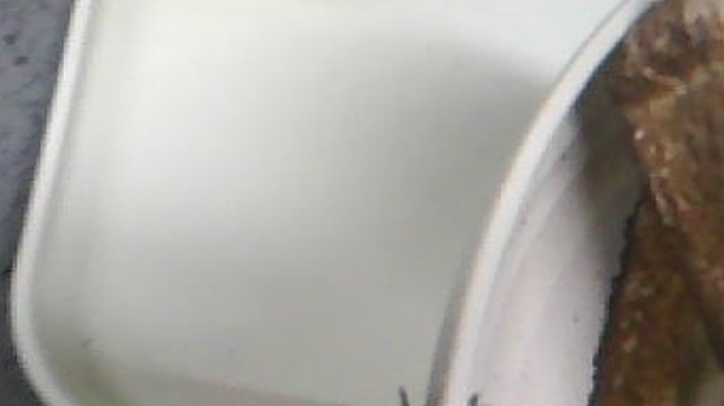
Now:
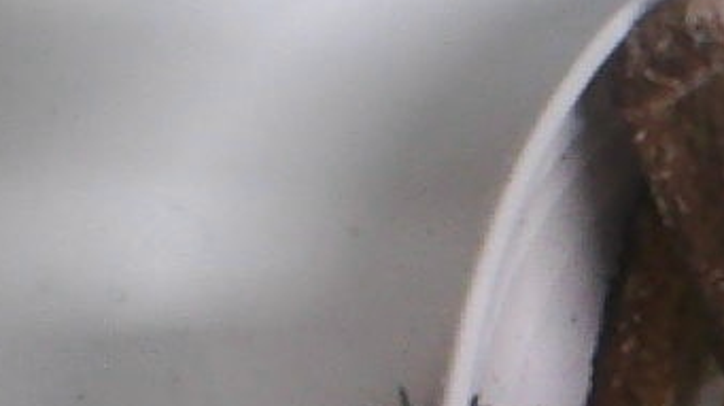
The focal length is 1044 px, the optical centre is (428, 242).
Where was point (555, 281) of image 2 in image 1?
moved
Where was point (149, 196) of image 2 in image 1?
[477, 29]
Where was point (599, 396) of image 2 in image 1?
moved
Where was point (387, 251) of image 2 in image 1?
hidden
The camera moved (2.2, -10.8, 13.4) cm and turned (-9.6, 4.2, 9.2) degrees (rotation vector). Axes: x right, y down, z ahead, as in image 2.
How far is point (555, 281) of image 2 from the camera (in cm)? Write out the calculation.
In image 1: it moved, so can't triangulate
Depth ≈ 15.5 cm
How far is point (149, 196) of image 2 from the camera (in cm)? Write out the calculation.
In image 1: (477, 29)
Lens distortion: small
Without the rotation = (477, 29) rotated by (9.6, -4.2, -9.2) degrees = (350, -160)
Disparity in y = -160 - 196 = -356 px
Pixels from centre = -160 - 242 = -402 px
Depth = (focal length · move down - pixels from centre · move ahead) / disparity = (1044 · (-10.8) - (-402) · 13.4) / (-356) = (-11275.2 - (-5386.8)) / (-356) = -5888.4 / (-356) = 16.5 cm
